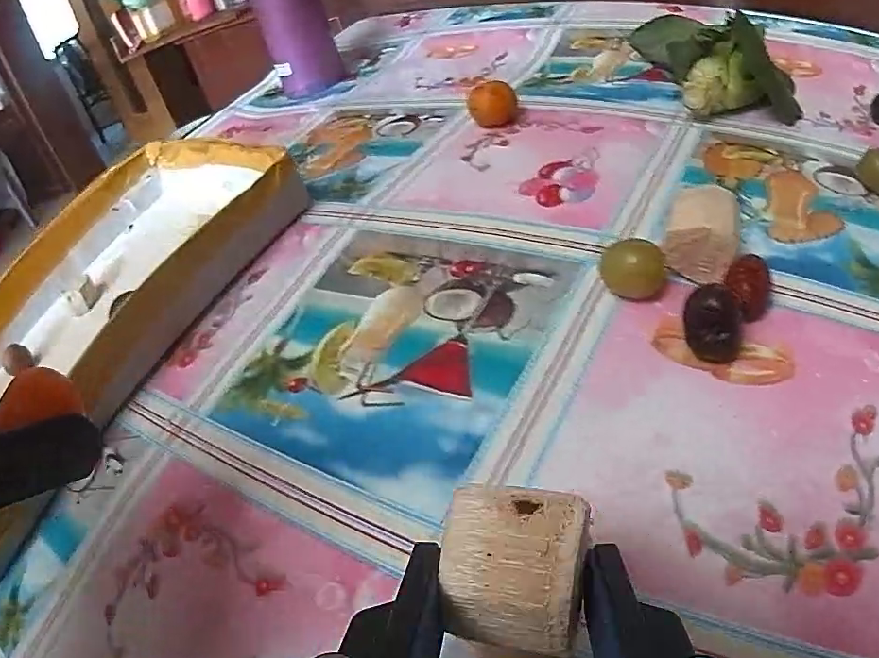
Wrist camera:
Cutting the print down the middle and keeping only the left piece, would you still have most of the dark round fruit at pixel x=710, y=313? No
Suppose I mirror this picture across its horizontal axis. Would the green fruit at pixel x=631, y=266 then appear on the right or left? Right
